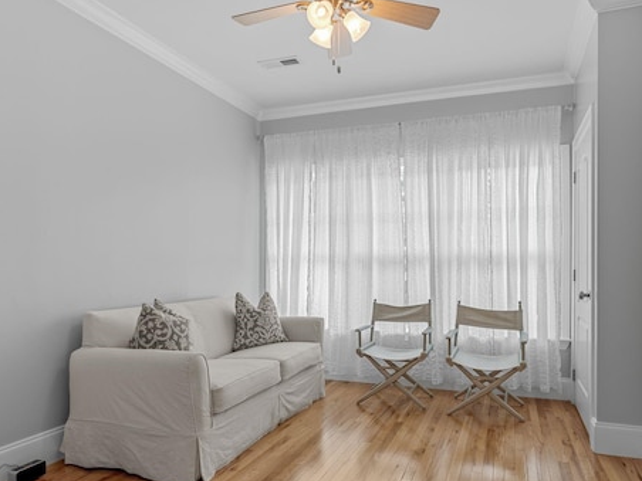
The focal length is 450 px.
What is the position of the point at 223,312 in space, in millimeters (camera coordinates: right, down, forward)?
(-830, 635, 3933)

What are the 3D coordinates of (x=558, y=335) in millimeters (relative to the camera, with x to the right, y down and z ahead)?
(2111, 843, 3750)

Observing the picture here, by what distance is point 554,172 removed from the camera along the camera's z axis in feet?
12.6

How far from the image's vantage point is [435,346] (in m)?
4.16

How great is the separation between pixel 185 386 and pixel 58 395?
3.25 feet

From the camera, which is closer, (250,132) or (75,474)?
(75,474)

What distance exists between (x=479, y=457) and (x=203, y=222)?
118 inches

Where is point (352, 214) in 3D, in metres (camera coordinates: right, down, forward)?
(0.34, -0.26, 4.60)

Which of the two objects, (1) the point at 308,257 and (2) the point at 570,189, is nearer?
(2) the point at 570,189

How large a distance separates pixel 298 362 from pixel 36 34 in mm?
2725

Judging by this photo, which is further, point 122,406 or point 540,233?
point 540,233

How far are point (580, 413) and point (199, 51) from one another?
164 inches

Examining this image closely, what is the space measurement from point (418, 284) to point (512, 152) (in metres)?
1.50

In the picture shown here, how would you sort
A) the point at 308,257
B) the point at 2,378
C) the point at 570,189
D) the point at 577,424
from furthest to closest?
the point at 308,257 → the point at 570,189 → the point at 577,424 → the point at 2,378

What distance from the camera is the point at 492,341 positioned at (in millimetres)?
3931

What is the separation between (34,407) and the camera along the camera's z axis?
9.01 ft

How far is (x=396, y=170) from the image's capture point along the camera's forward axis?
4.45m

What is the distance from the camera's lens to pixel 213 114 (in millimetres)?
4408

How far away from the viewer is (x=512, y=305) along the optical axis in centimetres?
391

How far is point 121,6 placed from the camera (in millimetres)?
3180

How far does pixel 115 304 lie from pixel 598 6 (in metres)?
3.75

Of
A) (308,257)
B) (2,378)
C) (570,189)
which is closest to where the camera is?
(2,378)

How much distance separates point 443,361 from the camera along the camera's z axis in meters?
4.11
